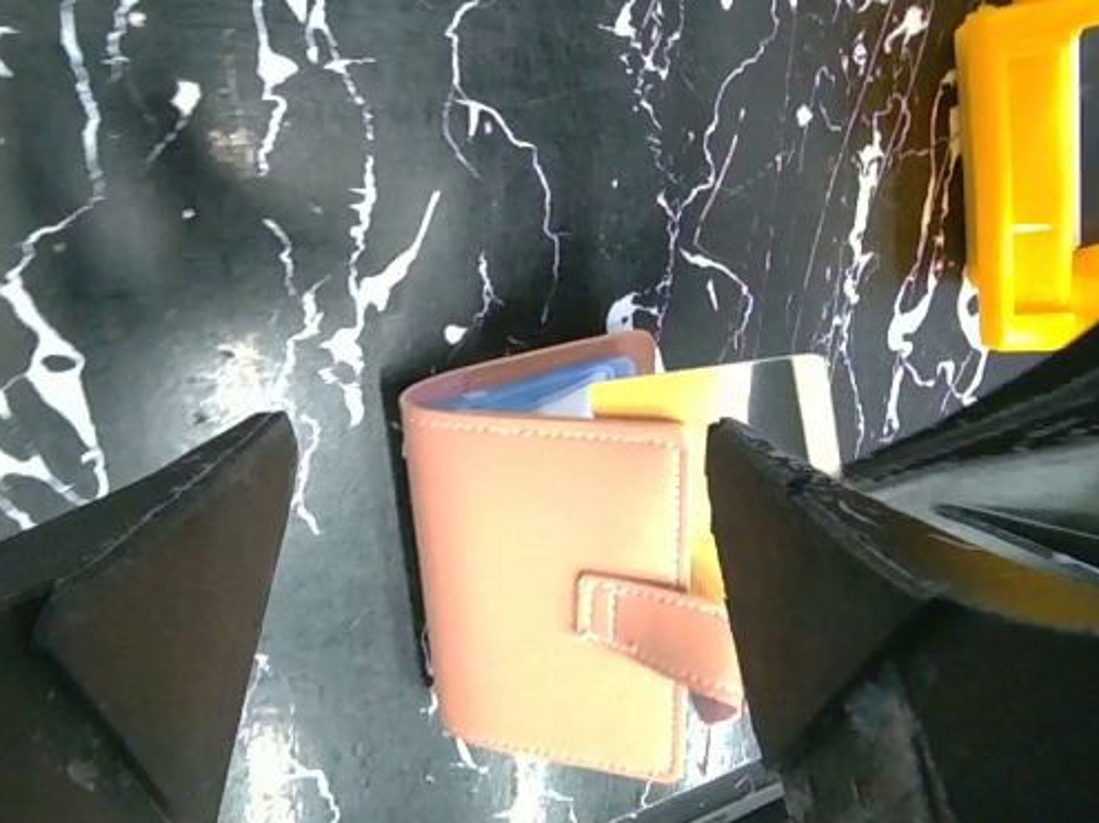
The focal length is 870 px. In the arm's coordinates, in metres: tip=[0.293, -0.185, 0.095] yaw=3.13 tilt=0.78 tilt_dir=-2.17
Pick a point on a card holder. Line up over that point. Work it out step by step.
Card holder: at (573, 644)
Where the gripper would land: (338, 326)
Gap right in the picture: about 0.043 m
Gap up in the picture: about -0.076 m
Picture right, in the arm's axes = (cos(yaw), sin(yaw)) = (cos(3.13), sin(3.13)) = (-1.000, 0.012)
Picture up, in the arm's axes = (-sin(yaw), cos(yaw)) = (-0.012, -1.000)
Move = gap right * picture right + gap up * picture up = 0.043 * (-1.000, 0.012) + (-0.076) * (-0.012, -1.000) = (-0.042, 0.077) m
Target = tip + move = (0.293, -0.185) + (-0.042, 0.077) = (0.251, -0.108) m
Length of the move = sqrt((-0.042)^2 + 0.077^2) = 0.088 m
Lined up before the move (within 0.02 m)? 0.088 >= 0.02, so no
